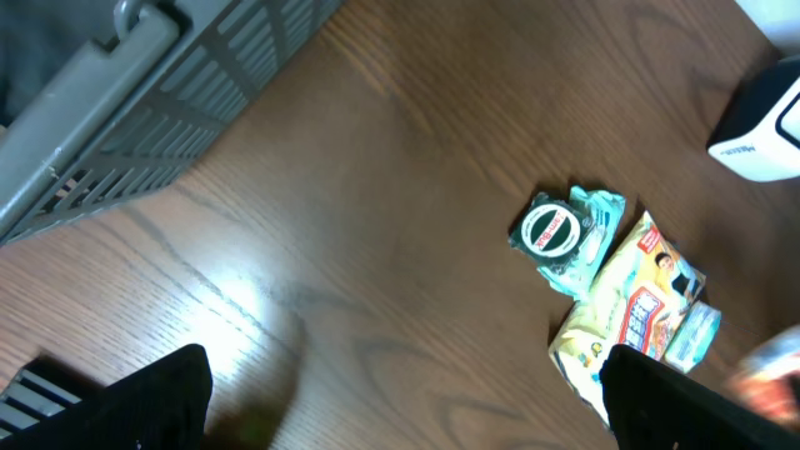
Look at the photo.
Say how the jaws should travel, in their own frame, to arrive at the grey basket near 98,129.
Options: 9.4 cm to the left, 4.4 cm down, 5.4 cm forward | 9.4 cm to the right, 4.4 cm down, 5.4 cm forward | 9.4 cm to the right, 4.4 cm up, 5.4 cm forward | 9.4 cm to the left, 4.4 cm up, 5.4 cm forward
9.4 cm to the left, 4.4 cm up, 5.4 cm forward
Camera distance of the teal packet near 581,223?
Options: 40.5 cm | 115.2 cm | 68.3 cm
40.5 cm
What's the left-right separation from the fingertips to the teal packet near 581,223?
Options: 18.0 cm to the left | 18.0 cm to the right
18.0 cm to the right
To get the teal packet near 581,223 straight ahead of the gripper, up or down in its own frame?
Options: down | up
down
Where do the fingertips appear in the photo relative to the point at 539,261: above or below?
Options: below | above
below
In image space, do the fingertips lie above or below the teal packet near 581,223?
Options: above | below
below
